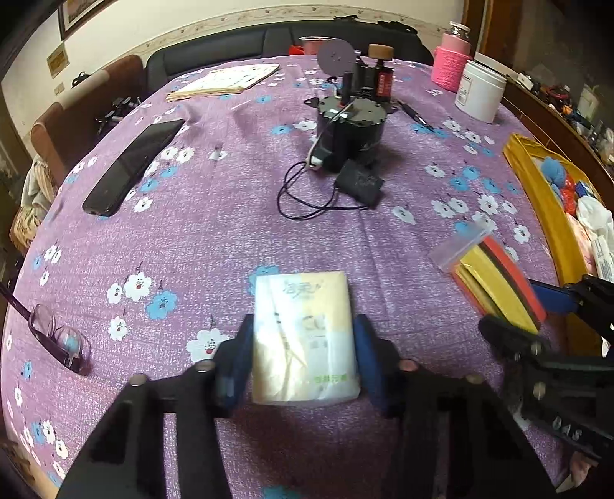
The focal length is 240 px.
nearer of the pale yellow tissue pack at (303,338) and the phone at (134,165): the pale yellow tissue pack
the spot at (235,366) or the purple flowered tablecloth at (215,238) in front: the spot at (235,366)
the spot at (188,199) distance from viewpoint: 18 centimeters
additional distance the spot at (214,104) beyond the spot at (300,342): 19 centimeters
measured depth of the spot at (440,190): 18 centimeters
